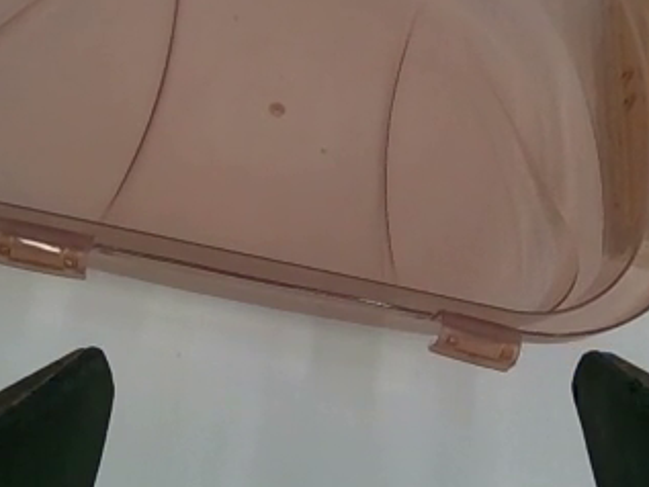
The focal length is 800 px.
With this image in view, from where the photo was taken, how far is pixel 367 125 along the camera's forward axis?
50.0 cm

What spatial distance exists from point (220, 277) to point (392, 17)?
0.265 m

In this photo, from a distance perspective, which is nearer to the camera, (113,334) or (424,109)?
(113,334)

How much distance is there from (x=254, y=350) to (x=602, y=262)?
0.189 metres

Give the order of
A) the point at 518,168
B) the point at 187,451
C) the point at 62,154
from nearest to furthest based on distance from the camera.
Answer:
the point at 187,451
the point at 62,154
the point at 518,168

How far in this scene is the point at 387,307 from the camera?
337 mm

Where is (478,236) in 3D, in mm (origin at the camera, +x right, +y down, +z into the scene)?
(91, -4, 470)

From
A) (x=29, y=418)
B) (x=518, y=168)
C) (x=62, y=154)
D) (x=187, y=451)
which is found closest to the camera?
(x=29, y=418)

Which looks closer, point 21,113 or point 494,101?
point 21,113

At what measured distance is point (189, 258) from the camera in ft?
1.086

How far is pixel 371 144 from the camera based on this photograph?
495mm

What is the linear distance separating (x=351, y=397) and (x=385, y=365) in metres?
0.028

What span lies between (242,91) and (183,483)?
0.767 ft

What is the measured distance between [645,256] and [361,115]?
19.6cm

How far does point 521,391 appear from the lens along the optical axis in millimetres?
452

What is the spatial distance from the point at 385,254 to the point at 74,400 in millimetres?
341

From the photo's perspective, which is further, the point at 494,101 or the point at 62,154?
the point at 494,101

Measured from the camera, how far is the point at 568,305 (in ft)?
1.289

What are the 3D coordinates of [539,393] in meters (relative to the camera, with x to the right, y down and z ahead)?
(0.124, 0.087, 0.453)

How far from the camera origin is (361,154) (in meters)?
0.490

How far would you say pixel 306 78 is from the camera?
505mm

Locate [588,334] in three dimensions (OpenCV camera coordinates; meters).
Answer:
(0.119, 0.041, 0.354)

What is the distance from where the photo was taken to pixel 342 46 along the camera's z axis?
520 mm
